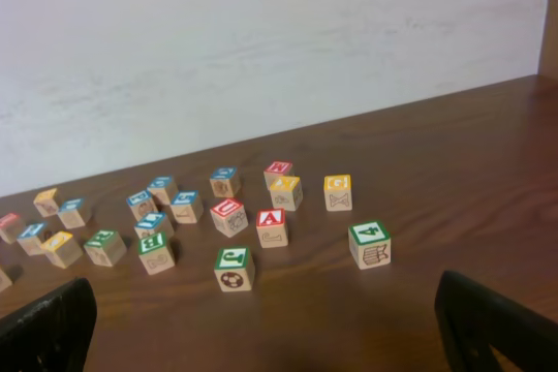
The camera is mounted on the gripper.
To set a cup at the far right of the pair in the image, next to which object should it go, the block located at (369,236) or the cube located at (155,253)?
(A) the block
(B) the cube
(A)
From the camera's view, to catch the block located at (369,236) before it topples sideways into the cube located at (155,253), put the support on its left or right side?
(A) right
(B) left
(B)
